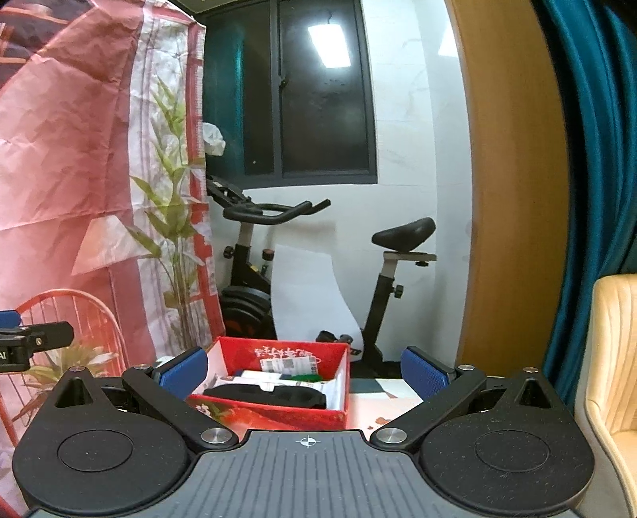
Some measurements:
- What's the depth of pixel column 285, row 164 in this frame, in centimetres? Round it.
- 148 cm
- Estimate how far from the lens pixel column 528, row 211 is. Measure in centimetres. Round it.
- 62 cm
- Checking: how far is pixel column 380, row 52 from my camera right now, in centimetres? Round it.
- 108 cm
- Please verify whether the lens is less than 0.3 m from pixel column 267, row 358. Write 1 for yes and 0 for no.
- 0
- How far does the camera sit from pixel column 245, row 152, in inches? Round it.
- 61 in
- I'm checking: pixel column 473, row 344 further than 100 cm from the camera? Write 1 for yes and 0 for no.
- 0
